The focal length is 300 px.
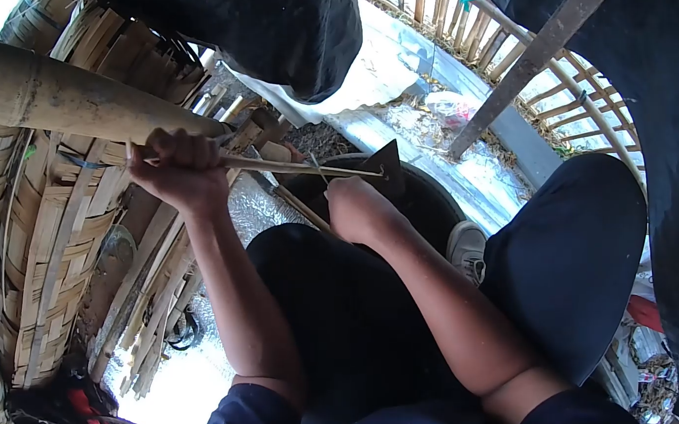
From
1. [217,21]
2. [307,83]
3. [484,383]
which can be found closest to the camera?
[484,383]

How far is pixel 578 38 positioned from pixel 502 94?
25.4 centimetres

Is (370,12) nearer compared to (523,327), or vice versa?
(523,327)

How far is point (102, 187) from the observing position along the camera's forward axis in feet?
1.419

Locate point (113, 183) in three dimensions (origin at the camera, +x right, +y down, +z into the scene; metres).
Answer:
(-0.434, -0.052, 0.460)

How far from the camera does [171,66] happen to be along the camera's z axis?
0.408m

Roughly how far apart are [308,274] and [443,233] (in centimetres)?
39.3

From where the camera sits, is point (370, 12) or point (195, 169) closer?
point (195, 169)

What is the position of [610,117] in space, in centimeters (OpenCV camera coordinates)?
(239.4, -82.6, 176.8)

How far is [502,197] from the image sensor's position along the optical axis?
3.295 feet

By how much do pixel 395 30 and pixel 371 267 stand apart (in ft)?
3.271

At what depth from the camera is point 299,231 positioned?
42.7 centimetres

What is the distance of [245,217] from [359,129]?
1.865 feet

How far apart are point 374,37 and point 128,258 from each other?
115.8cm

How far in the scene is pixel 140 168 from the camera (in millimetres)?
243

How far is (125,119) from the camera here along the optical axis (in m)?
0.312

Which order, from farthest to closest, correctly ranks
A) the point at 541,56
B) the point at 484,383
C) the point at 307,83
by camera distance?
the point at 307,83
the point at 541,56
the point at 484,383

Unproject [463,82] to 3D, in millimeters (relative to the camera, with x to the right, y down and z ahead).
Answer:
(465, -488, 996)

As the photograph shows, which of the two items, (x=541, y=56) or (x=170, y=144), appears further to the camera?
(x=541, y=56)

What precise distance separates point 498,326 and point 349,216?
20.1cm

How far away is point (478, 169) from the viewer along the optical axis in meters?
1.023

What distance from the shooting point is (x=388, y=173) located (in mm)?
656

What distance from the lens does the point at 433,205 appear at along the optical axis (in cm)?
68.7
